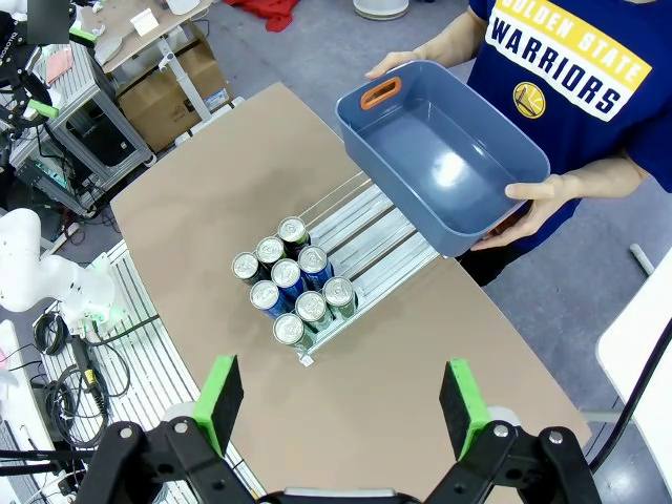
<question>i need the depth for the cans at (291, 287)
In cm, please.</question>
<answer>64.1</answer>
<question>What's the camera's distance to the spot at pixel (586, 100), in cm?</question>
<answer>43.2</answer>
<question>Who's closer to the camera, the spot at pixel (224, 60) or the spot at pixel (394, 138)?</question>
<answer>spot at pixel (394, 138)</answer>
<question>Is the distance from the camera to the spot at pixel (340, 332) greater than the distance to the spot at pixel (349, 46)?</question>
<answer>No</answer>
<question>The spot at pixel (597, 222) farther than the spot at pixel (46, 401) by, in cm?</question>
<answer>79.4</answer>
